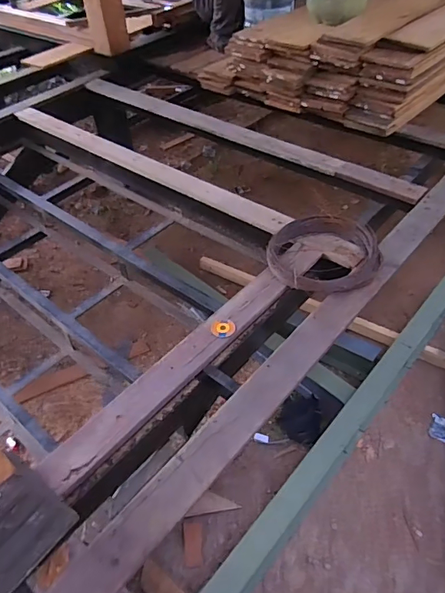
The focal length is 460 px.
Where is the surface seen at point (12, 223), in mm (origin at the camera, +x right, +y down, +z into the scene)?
(-1240, -428, 2689)

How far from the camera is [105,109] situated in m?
2.589

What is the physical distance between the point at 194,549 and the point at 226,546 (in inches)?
3.81

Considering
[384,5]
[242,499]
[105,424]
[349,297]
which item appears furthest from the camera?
[384,5]

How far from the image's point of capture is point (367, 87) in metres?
1.725

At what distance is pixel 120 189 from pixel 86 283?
735mm

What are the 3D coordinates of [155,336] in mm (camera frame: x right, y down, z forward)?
(-300, 178, 2047)

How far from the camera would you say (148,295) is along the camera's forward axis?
1.642 m

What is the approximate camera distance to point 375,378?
1.600 m

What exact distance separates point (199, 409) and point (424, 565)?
2.650ft

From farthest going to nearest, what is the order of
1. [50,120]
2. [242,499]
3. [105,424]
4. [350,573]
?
1. [50,120]
2. [242,499]
3. [350,573]
4. [105,424]

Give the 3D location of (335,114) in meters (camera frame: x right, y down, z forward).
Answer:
(0.460, -0.743, 1.860)

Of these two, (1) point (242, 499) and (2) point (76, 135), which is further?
(2) point (76, 135)

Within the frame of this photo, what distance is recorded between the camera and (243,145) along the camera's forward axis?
1.929 m

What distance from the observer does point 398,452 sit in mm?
1608

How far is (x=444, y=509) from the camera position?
4.808ft

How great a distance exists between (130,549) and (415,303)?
5.975 feet

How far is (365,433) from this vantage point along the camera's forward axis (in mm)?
1625

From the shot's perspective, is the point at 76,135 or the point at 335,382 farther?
the point at 76,135

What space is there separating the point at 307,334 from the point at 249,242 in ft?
1.809

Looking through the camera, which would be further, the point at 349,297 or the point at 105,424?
the point at 349,297

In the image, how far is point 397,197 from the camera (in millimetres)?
1545

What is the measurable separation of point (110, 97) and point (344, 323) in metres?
1.963
